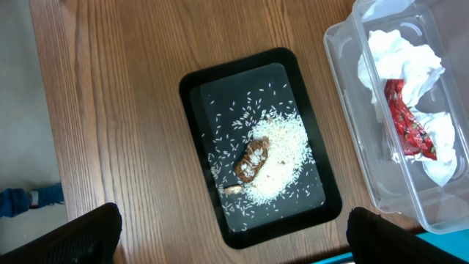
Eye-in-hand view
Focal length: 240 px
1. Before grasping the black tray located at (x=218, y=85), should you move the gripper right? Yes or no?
no
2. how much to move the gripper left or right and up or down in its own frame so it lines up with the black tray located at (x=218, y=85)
Left 0.028 m / down 0.031 m.
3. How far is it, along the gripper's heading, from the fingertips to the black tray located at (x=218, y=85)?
About 0.320 m.
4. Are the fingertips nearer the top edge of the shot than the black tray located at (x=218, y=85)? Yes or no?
No.
